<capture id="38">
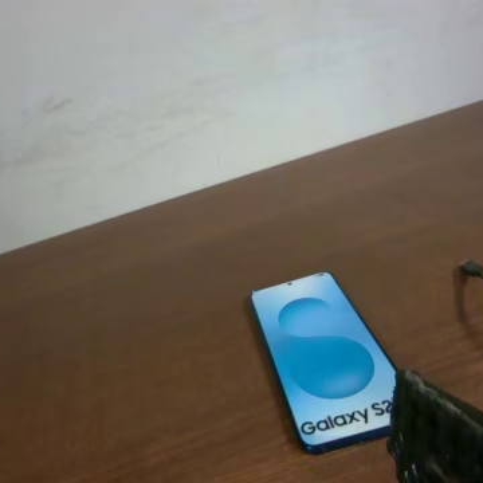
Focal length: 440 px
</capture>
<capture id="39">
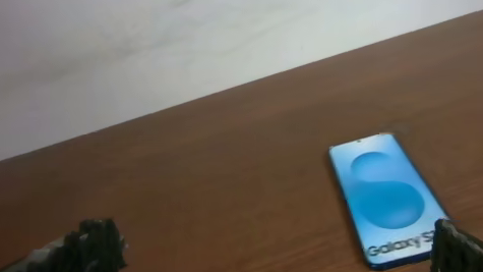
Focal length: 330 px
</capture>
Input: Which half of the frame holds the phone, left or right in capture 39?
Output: right
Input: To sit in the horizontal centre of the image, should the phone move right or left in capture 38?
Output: left
